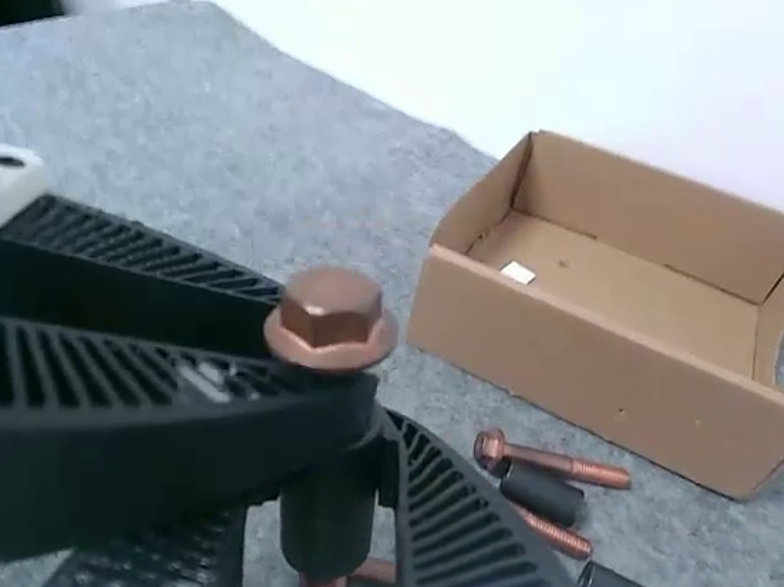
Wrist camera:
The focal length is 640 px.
How far does the cardboard box lie from the point of view of this shot? (Unit: m) Just the number.
=> 0.410
Does the copper hex-head bolt @ [330, 323] fit in 0.045 m of space side to side? Write 1 for yes and 0 for no.
=> 1
Find the distance between the cardboard box @ [653, 316] and the copper hex-head bolt @ [330, 323]. (Unit: m) Just the number.
=> 0.360
